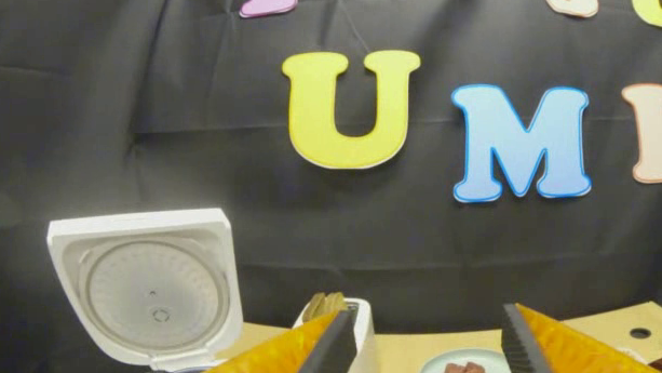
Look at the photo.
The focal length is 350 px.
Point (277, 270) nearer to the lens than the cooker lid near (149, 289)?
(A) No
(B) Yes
(A) No
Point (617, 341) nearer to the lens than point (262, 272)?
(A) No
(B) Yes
(B) Yes
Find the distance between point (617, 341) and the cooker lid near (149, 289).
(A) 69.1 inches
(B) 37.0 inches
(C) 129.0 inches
(B) 37.0 inches
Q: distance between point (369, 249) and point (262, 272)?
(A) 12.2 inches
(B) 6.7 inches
(A) 12.2 inches
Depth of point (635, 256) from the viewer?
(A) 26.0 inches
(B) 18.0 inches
(A) 26.0 inches
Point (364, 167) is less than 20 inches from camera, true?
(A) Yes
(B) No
(B) No
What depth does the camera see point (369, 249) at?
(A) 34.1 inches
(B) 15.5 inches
(A) 34.1 inches
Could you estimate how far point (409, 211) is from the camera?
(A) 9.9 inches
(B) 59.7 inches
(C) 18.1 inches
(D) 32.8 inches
(D) 32.8 inches
